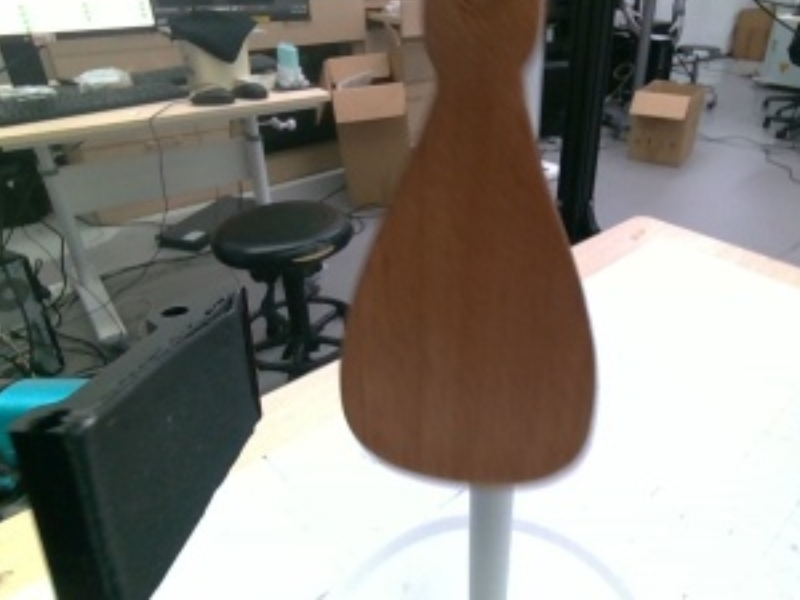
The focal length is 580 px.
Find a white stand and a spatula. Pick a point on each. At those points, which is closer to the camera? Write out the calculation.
White stand: at (492, 572), depth ≈ 25.6 cm
Spatula: at (468, 377), depth ≈ 17.0 cm
Compare the depths: 17.0 < 25.6
Answer: spatula
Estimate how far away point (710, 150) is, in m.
3.402
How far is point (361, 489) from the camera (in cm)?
43.0
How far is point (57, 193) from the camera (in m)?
1.600
